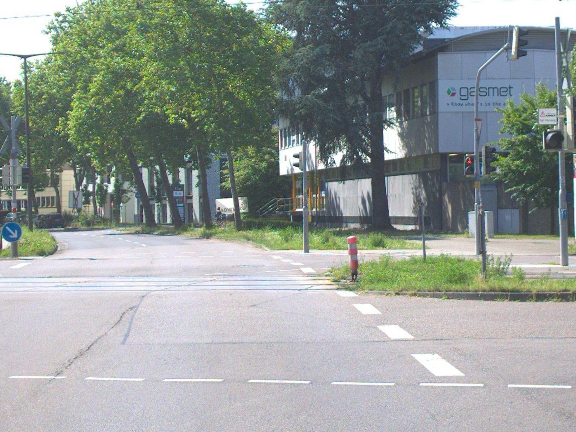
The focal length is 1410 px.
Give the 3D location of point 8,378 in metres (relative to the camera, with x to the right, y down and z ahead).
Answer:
(-2.36, 1.37, 11.95)

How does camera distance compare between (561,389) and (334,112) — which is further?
(334,112)

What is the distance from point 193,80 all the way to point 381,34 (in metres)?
10.3

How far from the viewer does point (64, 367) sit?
1281 centimetres

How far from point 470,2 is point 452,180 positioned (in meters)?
8.66

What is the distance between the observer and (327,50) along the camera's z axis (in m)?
65.1

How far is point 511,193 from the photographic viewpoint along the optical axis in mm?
63498

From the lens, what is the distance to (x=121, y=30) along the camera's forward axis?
246ft

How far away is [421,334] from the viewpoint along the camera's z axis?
50.8 feet

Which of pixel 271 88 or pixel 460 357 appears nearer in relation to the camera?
pixel 460 357

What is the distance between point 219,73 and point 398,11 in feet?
34.2

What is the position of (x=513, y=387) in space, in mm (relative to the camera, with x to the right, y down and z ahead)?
(1802, 1367, 11325)

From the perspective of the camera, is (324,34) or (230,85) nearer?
(230,85)

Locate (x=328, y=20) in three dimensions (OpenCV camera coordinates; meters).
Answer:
(1.90, -9.05, 65.92)

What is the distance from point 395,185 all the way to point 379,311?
5088cm

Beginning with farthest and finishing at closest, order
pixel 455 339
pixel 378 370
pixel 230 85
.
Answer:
pixel 230 85 > pixel 455 339 > pixel 378 370

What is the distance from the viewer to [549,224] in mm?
60497

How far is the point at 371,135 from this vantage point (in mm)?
65193

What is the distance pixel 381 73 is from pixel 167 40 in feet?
32.7

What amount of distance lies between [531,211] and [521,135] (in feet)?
21.5

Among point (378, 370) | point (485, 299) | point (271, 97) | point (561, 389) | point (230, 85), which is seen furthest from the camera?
point (271, 97)

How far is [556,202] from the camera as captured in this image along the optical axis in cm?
5598

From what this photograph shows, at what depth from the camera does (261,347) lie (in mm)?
14359
